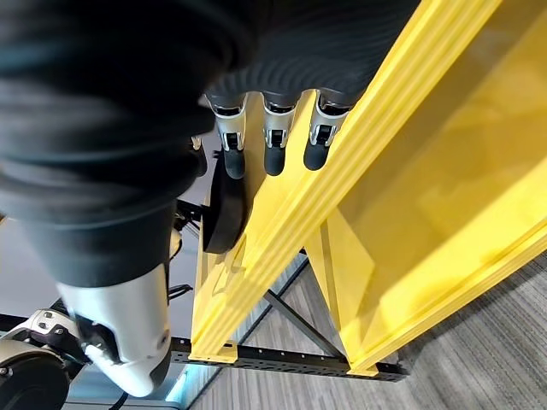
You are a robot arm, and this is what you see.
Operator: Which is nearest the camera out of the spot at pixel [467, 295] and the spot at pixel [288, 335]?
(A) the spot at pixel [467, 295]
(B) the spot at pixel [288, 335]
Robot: A
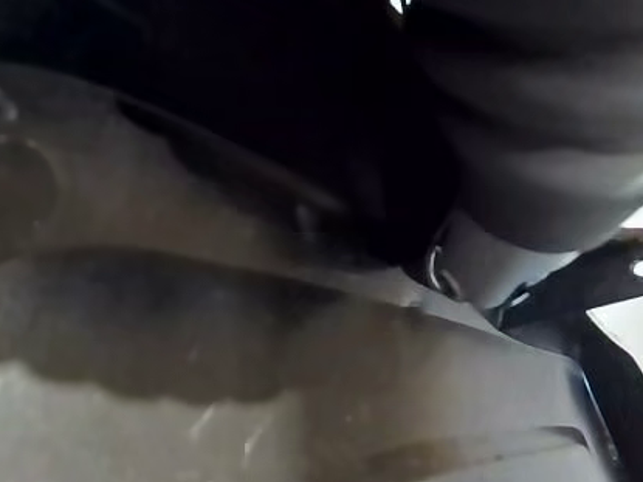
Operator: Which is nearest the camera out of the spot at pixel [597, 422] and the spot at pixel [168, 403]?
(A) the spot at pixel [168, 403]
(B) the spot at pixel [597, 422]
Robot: A
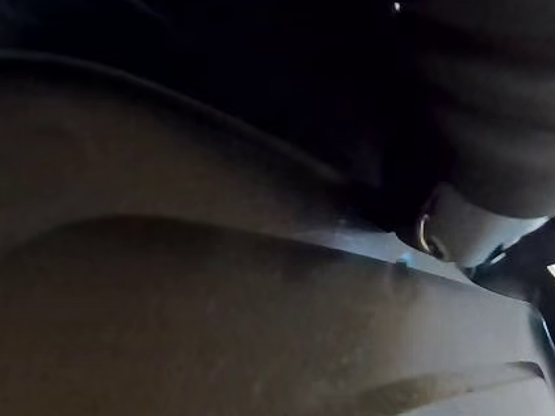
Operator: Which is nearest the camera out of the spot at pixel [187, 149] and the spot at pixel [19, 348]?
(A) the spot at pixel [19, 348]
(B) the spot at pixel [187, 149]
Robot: A
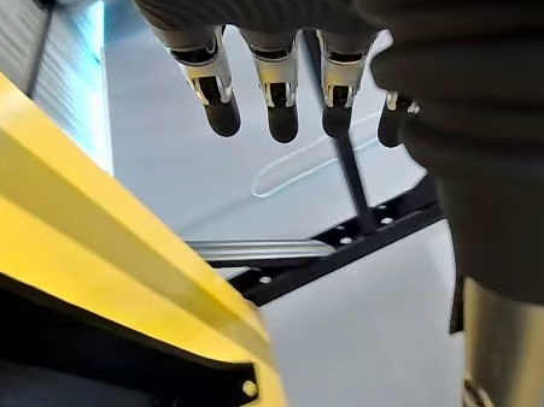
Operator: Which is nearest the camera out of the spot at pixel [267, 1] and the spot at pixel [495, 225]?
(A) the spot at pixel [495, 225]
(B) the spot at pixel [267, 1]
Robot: A
